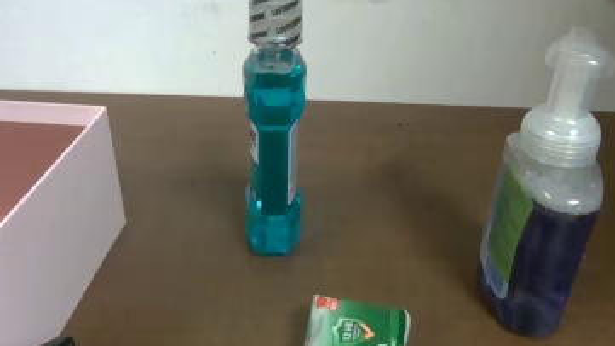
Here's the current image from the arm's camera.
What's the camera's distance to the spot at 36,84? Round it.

The depth is 63 cm.

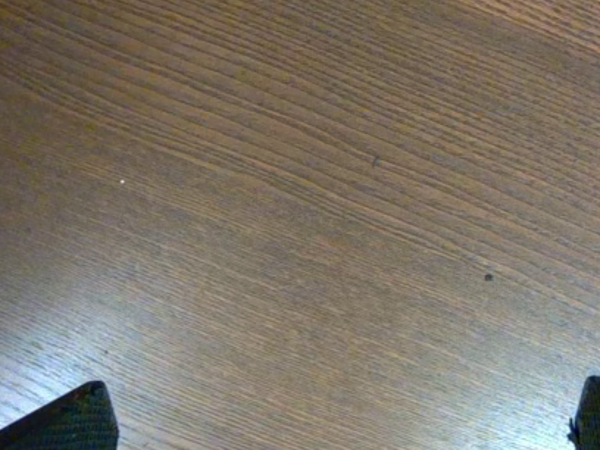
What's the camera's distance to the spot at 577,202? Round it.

The depth is 20 cm.

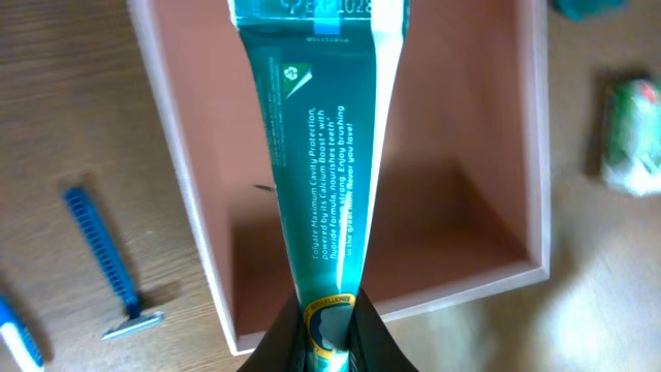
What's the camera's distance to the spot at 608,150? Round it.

The depth is 29 cm.

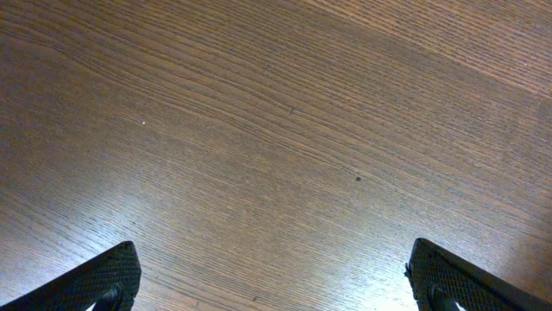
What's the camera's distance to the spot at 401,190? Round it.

The depth is 22 cm.

